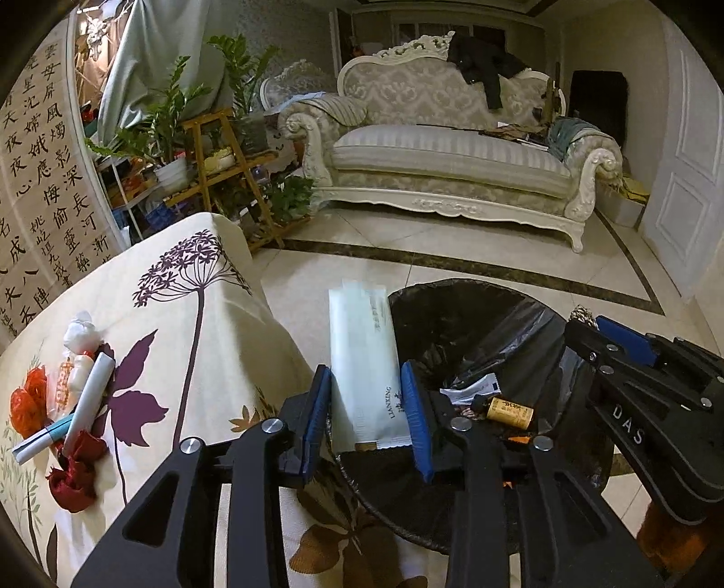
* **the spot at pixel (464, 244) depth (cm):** 131
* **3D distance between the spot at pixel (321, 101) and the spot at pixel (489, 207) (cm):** 107
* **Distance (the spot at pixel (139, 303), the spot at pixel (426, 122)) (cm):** 188
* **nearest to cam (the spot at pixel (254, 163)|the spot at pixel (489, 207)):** spot at pixel (254, 163)
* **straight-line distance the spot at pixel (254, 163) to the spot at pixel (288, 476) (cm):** 127
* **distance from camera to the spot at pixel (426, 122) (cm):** 152
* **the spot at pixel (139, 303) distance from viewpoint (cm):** 20
